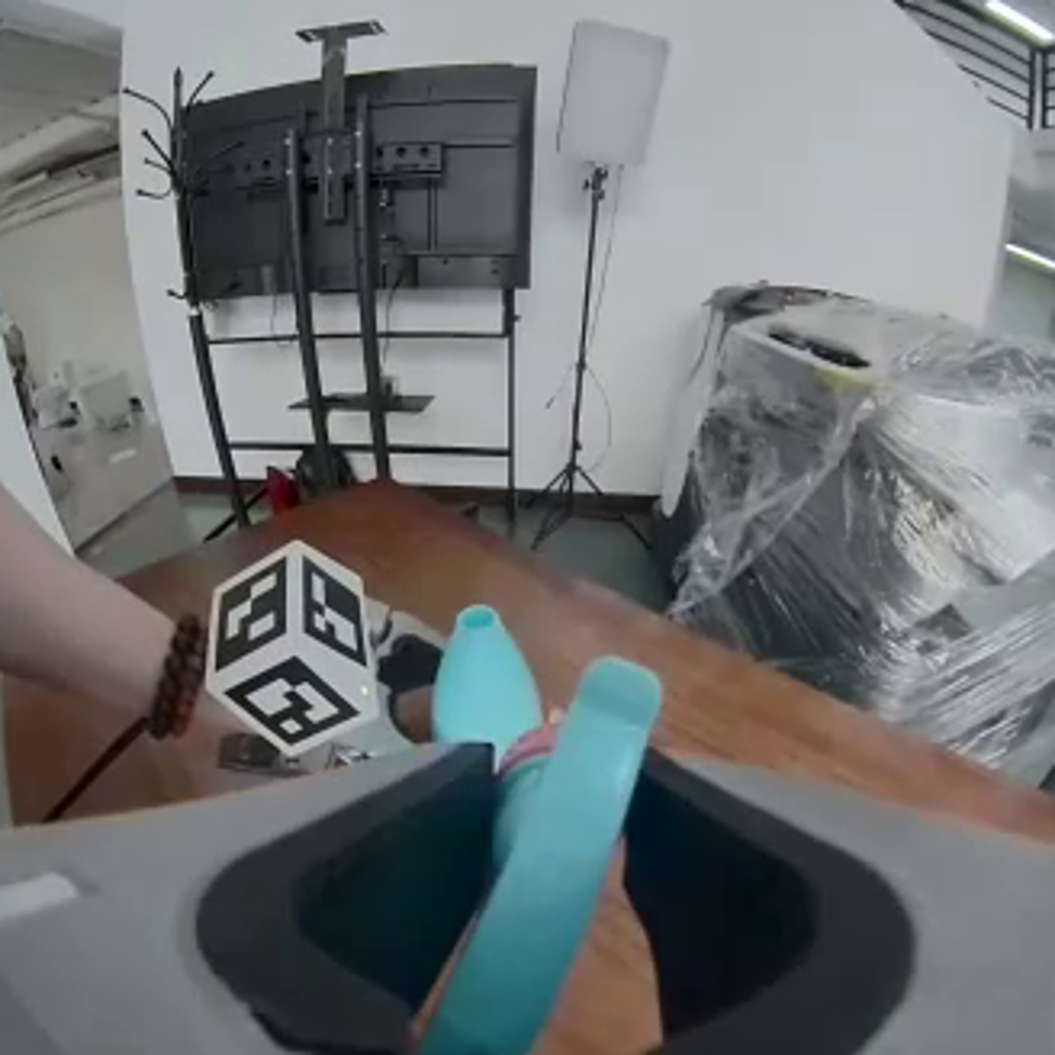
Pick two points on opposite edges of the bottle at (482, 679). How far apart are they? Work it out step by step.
Real span: about 6.3 cm
Opposite edges: (438, 668), (537, 693)
Apparent span = sqrt((537 - 438)^2 + (693 - 668)^2) = 102 px
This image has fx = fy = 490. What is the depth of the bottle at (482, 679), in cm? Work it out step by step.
Depth = focal length * real span / apparent span = 490 * 6.3 / 102 = 30.3 cm
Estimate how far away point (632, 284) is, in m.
1.53
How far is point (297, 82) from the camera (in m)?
1.07
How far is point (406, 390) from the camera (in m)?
1.63
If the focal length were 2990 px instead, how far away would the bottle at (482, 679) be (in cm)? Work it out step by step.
Depth = focal length * real span / apparent span = 2990 * 6.3 / 102 = 184.7 cm
